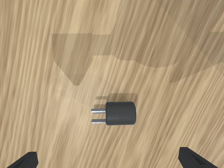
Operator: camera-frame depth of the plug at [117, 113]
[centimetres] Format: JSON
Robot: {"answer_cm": 14.2}
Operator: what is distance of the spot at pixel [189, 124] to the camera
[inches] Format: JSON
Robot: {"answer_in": 7.0}
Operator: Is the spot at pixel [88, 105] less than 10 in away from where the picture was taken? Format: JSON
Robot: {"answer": true}
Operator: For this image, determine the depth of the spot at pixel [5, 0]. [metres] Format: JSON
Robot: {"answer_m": 0.133}
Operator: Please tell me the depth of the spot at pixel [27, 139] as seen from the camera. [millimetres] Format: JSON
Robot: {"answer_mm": 173}
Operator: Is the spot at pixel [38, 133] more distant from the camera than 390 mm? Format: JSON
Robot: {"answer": false}
